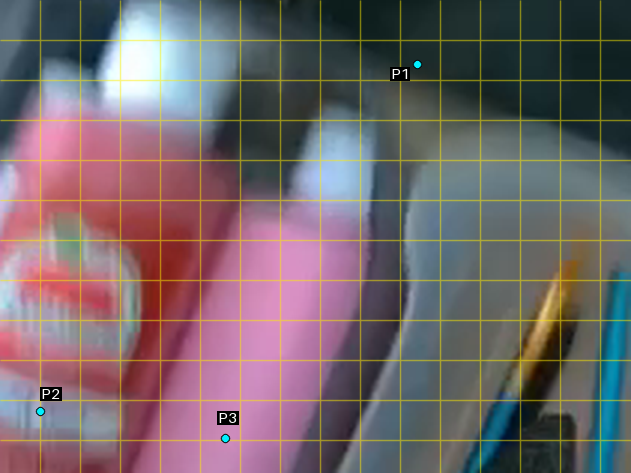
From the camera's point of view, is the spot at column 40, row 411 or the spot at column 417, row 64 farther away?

The spot at column 417, row 64

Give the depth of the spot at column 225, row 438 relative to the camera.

Roughly 23.7 cm

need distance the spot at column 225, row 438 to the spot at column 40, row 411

Roughly 3.9 cm

